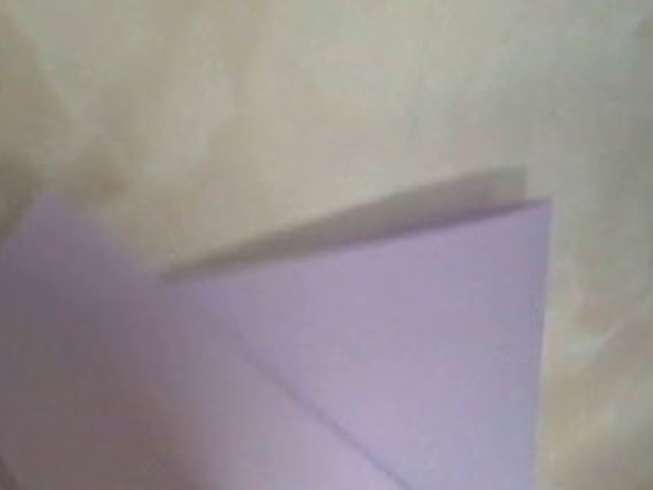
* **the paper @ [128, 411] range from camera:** 8 cm
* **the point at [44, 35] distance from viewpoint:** 7 cm
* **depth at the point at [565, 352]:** 14 cm
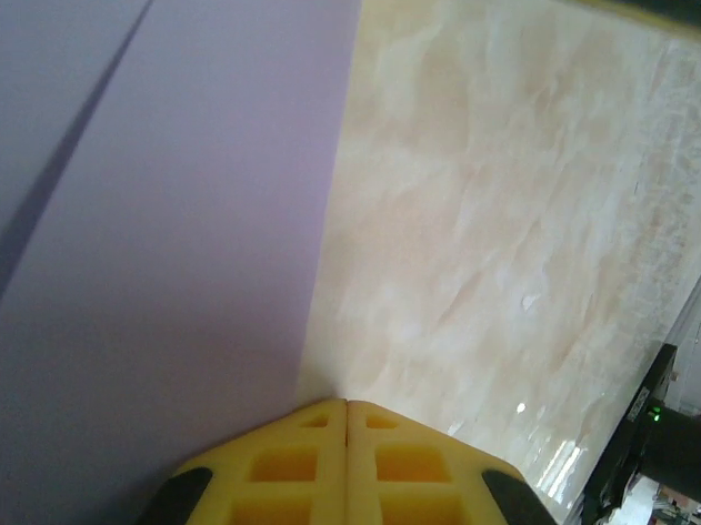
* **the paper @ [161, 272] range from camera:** 6 cm
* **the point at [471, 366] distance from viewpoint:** 14 cm
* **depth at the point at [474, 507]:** 6 cm
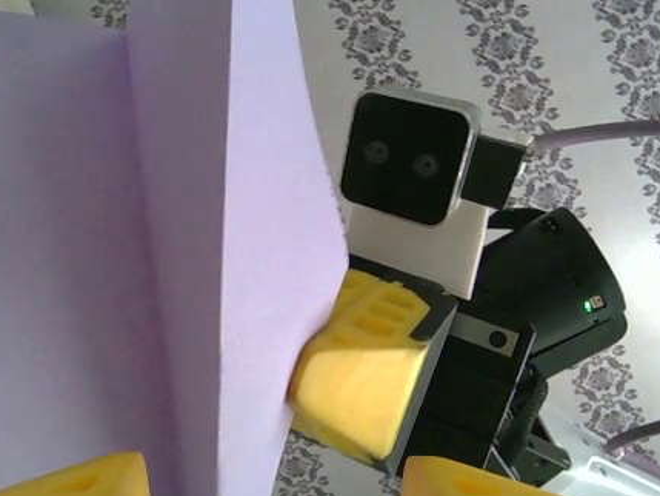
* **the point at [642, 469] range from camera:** 40 cm
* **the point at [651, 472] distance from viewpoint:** 41 cm
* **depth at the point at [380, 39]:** 70 cm
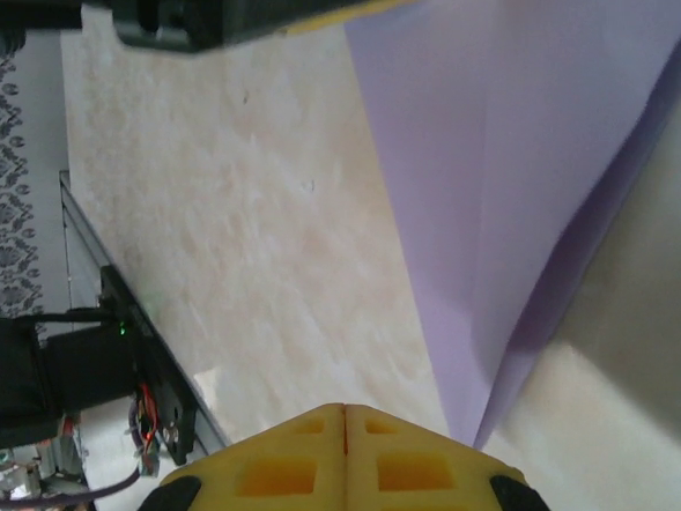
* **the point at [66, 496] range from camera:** 31 cm
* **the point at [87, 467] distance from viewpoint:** 80 cm
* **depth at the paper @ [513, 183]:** 11 cm
